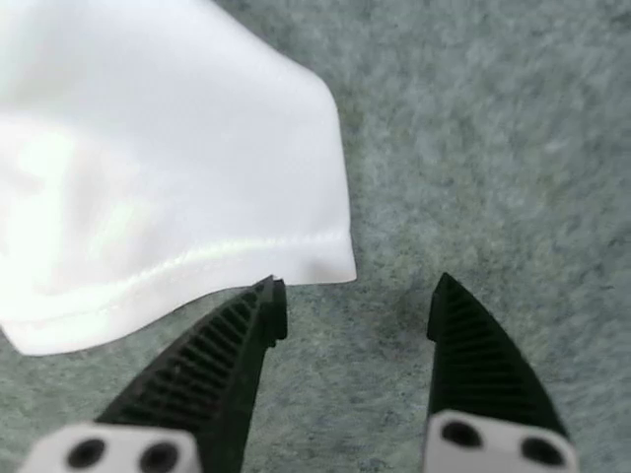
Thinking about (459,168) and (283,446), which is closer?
(459,168)

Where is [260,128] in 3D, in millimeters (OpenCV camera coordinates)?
(-13, -27, 119)

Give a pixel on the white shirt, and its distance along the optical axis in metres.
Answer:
(149, 168), 0.126 metres

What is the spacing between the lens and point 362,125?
11.8 cm

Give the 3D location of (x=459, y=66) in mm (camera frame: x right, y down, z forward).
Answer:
(37, -41, 111)

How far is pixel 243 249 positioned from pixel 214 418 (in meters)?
0.061

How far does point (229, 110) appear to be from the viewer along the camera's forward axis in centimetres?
11.7

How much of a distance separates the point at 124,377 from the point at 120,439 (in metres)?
0.100

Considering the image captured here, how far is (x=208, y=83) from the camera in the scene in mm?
114

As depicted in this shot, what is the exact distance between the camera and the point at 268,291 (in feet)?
0.398

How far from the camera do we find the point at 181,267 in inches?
5.55

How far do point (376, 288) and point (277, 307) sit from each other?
0.037m

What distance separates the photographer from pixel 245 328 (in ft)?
0.357

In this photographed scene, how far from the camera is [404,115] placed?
0.117m

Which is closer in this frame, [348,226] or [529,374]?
[529,374]

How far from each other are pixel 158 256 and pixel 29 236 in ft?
0.132

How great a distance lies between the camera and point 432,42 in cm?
10.9

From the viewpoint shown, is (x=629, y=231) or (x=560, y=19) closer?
(x=560, y=19)
